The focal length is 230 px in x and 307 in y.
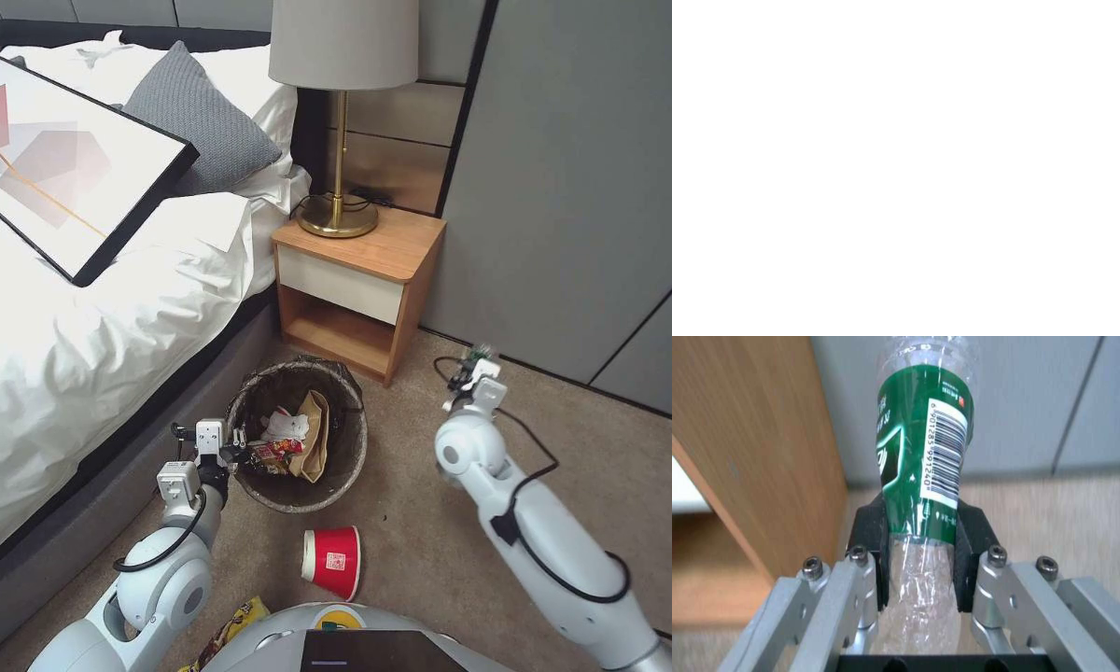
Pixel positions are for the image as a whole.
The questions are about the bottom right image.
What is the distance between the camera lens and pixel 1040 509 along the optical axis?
622mm

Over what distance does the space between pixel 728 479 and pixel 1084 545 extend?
2.400 ft

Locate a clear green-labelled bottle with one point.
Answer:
(924, 452)

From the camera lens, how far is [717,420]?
229mm

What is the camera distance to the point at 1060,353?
426 mm

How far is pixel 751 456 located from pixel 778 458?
0.181ft

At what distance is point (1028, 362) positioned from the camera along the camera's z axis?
17.24 inches

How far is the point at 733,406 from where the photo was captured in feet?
0.813

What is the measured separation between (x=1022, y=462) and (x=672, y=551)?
0.855m

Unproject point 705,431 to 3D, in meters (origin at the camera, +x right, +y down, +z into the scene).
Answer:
(-0.186, -0.052, 0.217)

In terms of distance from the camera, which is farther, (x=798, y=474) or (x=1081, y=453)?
(x=1081, y=453)

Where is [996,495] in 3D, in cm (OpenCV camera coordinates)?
(27.5, -1.6, 62.3)

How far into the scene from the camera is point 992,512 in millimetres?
608

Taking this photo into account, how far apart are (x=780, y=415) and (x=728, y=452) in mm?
107

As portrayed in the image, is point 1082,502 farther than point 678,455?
Yes

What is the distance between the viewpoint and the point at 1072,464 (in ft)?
1.872

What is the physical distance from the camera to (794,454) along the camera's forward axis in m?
0.375

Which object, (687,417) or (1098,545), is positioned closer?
(687,417)
